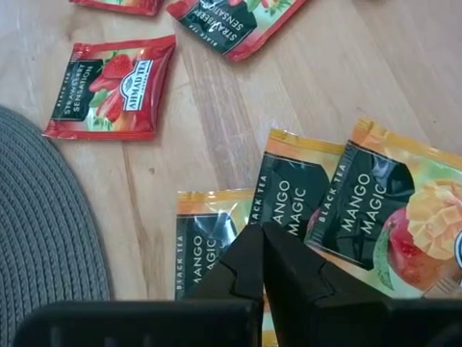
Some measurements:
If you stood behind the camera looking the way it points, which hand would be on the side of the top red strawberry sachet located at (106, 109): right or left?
Left.
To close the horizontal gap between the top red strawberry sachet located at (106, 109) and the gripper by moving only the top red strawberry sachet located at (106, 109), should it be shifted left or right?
Right.
